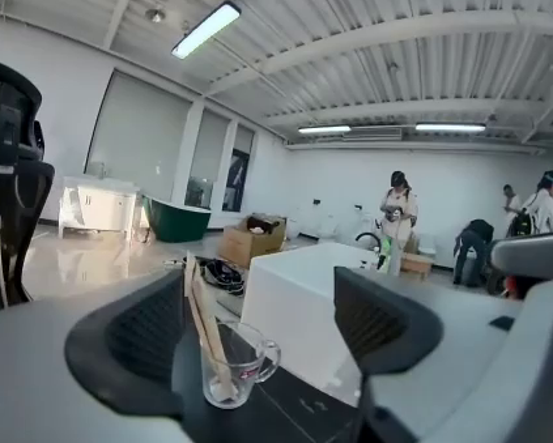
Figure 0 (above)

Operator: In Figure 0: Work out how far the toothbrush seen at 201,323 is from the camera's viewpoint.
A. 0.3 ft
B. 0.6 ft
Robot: B
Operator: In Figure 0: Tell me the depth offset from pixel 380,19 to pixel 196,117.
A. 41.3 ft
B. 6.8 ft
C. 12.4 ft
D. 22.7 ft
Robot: B
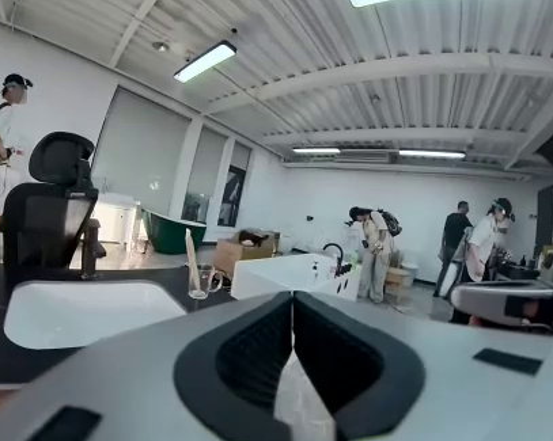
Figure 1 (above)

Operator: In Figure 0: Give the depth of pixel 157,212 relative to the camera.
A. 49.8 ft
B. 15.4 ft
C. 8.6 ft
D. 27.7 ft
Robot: C
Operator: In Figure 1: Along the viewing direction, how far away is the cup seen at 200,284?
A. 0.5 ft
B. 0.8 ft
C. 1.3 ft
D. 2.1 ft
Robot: D
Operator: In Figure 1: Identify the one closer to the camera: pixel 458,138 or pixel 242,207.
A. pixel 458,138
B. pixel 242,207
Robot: A
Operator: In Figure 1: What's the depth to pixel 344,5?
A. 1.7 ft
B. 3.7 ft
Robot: B
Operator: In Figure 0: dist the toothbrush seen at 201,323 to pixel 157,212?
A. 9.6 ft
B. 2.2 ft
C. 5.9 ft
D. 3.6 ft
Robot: A
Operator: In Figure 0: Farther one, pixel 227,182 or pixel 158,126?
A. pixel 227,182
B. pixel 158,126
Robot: A
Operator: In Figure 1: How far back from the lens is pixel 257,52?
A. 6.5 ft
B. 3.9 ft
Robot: A
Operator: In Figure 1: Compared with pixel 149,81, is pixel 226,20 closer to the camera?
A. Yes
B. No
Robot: A
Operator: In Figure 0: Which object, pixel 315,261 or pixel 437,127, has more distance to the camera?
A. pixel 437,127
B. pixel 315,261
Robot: A
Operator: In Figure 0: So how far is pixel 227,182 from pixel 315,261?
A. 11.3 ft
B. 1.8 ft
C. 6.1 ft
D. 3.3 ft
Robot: A
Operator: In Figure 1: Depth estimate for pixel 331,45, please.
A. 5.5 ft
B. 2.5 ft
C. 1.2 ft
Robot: A
